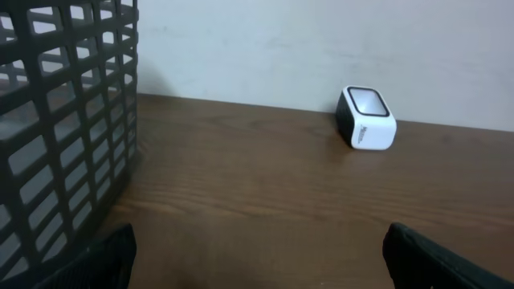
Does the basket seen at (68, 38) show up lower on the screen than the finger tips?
No.
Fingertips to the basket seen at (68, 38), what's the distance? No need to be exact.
The gap is 18 centimetres.
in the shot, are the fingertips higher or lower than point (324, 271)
In the shot, the fingertips appear higher than point (324, 271).
